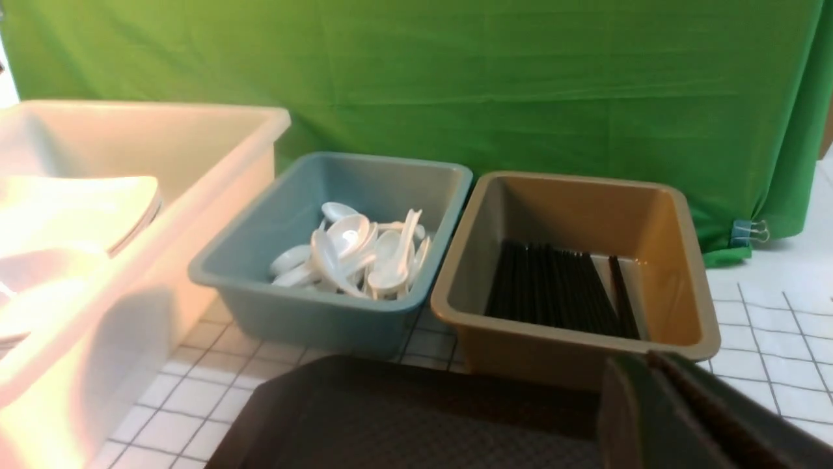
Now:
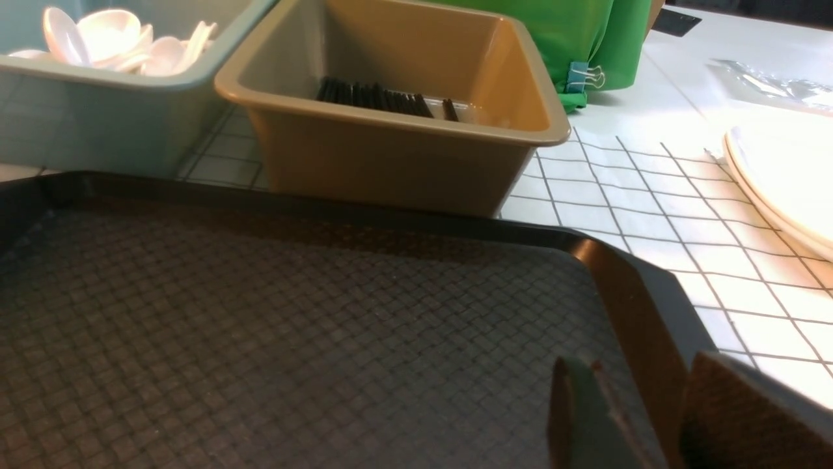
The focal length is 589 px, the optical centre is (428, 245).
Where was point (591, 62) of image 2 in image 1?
[755, 218]
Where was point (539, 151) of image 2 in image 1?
hidden
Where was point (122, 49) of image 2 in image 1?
[357, 248]
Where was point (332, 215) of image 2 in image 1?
[514, 396]
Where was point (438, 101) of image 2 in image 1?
[605, 258]
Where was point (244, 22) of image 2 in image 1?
[445, 228]
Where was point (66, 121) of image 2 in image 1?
[327, 324]
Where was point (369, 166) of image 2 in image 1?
[544, 362]
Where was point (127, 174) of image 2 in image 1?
[365, 359]
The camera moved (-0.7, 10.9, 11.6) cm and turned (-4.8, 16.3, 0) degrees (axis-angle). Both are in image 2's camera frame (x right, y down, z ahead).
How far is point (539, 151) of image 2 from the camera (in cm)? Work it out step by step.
Same point in image 1: hidden, so can't triangulate
Depth ≈ 57.9 cm
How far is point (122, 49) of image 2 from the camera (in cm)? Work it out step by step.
Same point in image 1: (357, 248)
Lens distortion: small
With the camera's turn undone = (357, 248) rotated by (4.8, -16.3, 0) degrees = (175, 196)
Shift in y = 196 − 49 = 147 px
Pixels from centre = 196 − 245 = -49 px
Depth = (focal length × move down − pixels from centre × move ahead) ÷ shift = (589 × 10.9 − (-49) × 11.6) ÷ 147 = (6420.1 − (-568.4)) ÷ 147 = 6988.5 ÷ 147 = 47.5 cm
